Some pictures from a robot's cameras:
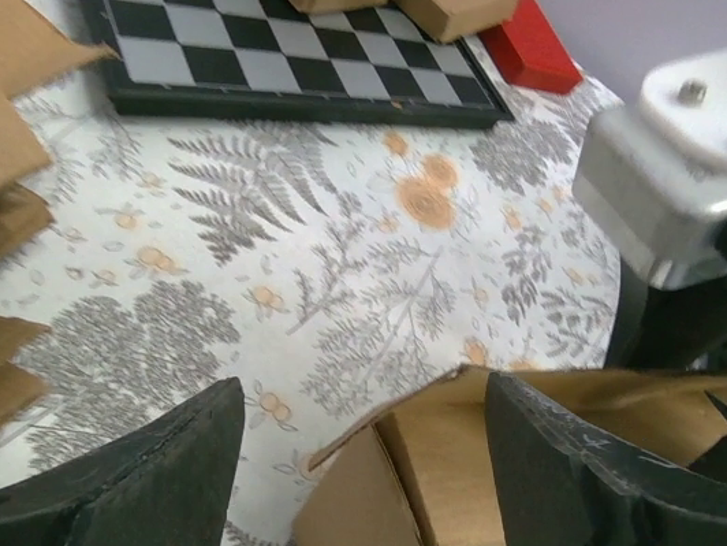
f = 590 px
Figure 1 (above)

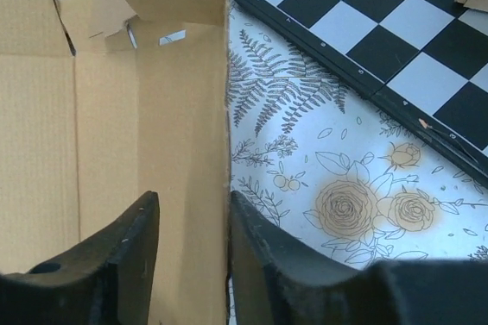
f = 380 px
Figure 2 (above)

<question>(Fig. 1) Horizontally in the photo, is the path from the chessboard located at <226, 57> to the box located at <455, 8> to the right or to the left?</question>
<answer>right</answer>
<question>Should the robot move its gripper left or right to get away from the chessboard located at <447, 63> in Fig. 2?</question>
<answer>left</answer>
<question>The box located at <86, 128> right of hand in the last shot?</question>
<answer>no</answer>
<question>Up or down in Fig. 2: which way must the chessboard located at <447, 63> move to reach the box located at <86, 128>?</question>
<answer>down</answer>
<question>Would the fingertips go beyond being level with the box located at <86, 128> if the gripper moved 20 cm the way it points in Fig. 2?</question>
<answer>yes</answer>
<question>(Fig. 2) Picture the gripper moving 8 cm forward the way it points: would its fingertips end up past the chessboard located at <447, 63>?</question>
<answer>no</answer>
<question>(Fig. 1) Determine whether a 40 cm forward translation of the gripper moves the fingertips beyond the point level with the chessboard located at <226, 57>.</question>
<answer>yes</answer>
